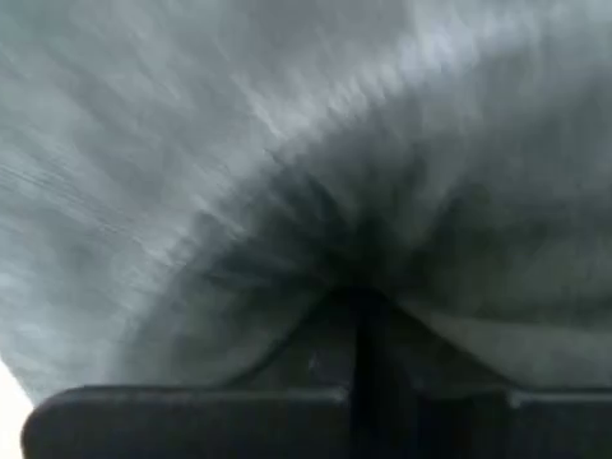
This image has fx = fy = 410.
As far as I can tell, the spot at (353, 288) is 102mm from the camera.
Between the spot at (411, 378) and the spot at (393, 94), the distance is 67mm.
With the spot at (411, 378) set to zero depth, the spot at (393, 94) sits at 38mm.
Of the spot at (335, 296) and the spot at (135, 337), the shallower in depth is the spot at (335, 296).
The depth of the spot at (226, 51) is 103mm.
